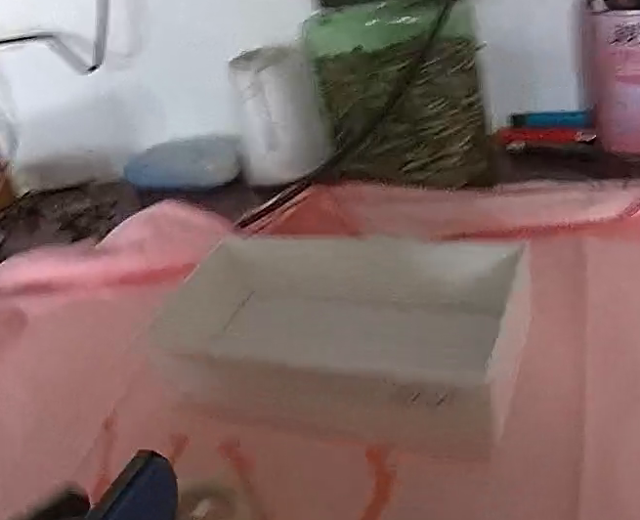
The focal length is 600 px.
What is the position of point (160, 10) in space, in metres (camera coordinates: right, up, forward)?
(-0.165, 0.246, 0.548)

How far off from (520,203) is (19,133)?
0.64 metres

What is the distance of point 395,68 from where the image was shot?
36.4 centimetres

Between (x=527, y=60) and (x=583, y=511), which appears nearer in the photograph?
(x=583, y=511)

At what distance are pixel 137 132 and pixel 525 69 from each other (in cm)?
41.7

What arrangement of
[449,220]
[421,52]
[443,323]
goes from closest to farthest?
1. [443,323]
2. [421,52]
3. [449,220]

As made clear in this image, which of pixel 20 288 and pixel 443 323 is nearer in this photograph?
pixel 443 323

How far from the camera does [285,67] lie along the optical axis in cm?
49.1

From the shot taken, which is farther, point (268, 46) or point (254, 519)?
point (268, 46)

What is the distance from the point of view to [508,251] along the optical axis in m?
0.28

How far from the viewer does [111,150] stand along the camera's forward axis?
67.3 centimetres

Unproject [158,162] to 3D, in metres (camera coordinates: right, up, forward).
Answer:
(-0.171, 0.102, 0.610)

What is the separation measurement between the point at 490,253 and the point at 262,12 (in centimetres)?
35.2

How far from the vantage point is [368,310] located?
1.082 ft

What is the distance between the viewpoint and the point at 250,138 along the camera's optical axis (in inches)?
20.39

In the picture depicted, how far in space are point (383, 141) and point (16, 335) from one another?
0.32 meters

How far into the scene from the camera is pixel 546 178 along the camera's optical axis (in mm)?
424

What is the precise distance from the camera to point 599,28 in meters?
0.38

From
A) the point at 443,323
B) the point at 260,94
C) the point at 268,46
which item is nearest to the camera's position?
the point at 443,323

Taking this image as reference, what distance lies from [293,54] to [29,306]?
12.02 inches

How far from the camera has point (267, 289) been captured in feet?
1.17

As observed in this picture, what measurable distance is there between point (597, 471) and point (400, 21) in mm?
282

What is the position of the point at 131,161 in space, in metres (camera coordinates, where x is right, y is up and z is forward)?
(-0.209, 0.108, 0.633)
